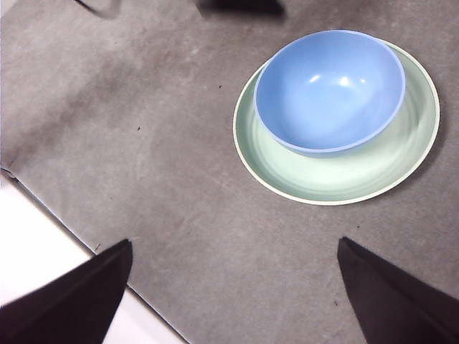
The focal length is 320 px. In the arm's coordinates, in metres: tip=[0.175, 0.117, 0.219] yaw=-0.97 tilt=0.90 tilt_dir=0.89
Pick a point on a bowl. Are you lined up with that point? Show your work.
Bowl: pixel (330, 89)
Where the gripper would land, going straight down: (309, 302)
Gap right in the image ≈ 0.047 m
Gap up in the image ≈ 0.221 m
Image right, in the arm's axes = (cos(yaw), sin(yaw)) = (cos(-0.97), sin(-0.97)) = (0.565, -0.825)
Image up, in the arm's axes = (-sin(yaw), cos(yaw)) = (0.825, 0.565)
Move = gap right × image right + gap up × image up = 0.047 × (0.565, -0.825) + 0.221 × (0.825, 0.565) = (0.209, 0.086) m
Goal = tip + move = (0.175, 0.117) + (0.209, 0.086) = (0.384, 0.203) m
Length of the move = √(0.209² + 0.086²) = 0.226 m
Lined up (within 0.02 m)? 0.226 ≥ 0.02, so no
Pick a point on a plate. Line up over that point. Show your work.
Plate: pixel (344, 175)
Where the gripper would land, going straight down: (309, 302)
Gap right in the image ≈ 0.047 m
Gap up in the image ≈ 0.115 m
Image right, in the arm's axes = (cos(yaw), sin(yaw)) = (cos(-0.97), sin(-0.97)) = (0.565, -0.825)
Image up, in the arm's axes = (-sin(yaw), cos(yaw)) = (0.825, 0.565)
Move = gap right × image right + gap up × image up = 0.047 × (0.565, -0.825) + 0.115 × (0.825, 0.565) = (0.121, 0.026) m
Goal = tip + move = (0.175, 0.117) + (0.121, 0.026) = (0.296, 0.143) m
Length of the move = √(0.121² + 0.026²) = 0.124 m
Lined up to begin with (within 0.02 m)? 0.124 ≥ 0.02, so no
